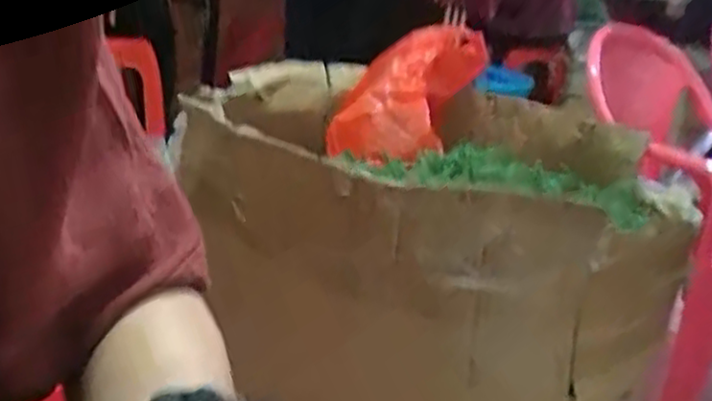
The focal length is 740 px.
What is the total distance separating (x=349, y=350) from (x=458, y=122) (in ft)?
2.411

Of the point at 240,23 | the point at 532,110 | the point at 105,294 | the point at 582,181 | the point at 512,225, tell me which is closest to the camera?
the point at 105,294

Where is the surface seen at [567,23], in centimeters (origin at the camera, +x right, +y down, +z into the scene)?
(76.1, -63.7, 266.1)

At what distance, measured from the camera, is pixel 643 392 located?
1295 millimetres

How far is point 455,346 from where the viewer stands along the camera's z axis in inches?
32.96

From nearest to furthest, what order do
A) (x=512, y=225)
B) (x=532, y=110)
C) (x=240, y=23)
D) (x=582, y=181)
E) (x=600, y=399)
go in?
(x=512, y=225) < (x=600, y=399) < (x=582, y=181) < (x=532, y=110) < (x=240, y=23)

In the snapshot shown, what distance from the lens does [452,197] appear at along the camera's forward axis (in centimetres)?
77.8

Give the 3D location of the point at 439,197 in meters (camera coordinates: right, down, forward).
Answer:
(0.086, -0.003, 0.768)

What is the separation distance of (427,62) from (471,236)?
0.633m

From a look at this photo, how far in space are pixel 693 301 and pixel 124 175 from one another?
1.172 meters

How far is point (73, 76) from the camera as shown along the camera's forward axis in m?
0.255

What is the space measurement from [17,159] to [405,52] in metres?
1.175

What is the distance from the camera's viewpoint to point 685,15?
247.2cm

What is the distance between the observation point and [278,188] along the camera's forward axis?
0.911 meters

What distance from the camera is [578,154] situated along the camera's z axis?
3.851 ft

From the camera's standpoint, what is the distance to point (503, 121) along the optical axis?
1.562 m

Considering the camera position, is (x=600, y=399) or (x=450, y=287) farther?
(x=600, y=399)

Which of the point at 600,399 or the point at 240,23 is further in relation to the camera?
the point at 240,23

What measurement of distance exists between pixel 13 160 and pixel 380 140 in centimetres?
98.0

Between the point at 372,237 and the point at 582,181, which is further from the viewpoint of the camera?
the point at 582,181

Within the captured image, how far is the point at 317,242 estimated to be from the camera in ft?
2.840

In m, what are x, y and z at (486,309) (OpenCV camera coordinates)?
(0.143, 0.120, 0.814)

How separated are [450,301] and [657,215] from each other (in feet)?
1.048
